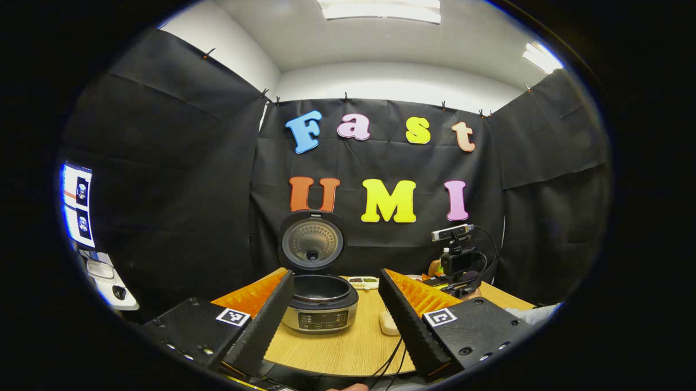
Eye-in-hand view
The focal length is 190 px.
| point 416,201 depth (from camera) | 1.05 m |
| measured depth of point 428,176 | 1.06 m |
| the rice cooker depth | 0.35 m |
